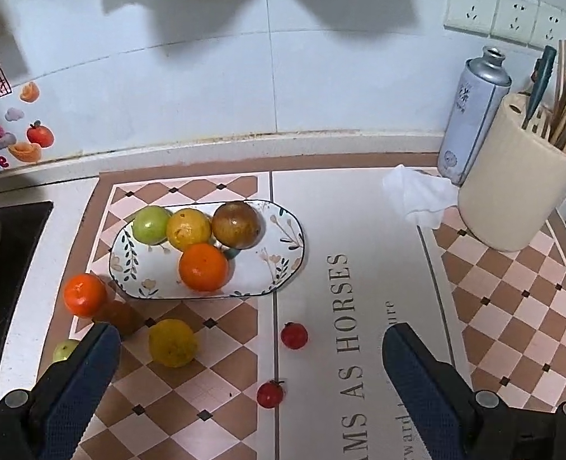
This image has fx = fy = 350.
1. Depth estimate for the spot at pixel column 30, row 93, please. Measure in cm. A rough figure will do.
The camera is 44 cm from the spot at pixel column 30, row 93.
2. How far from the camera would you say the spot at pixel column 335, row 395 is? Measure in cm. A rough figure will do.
Roughly 36 cm from the viewpoint.
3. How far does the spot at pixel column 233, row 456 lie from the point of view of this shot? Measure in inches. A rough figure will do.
That's 13 in.
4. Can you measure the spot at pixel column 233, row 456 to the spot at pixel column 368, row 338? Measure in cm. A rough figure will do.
Looks like 21 cm.
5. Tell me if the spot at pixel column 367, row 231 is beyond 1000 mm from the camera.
No.
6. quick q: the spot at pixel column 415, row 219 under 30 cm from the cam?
No.
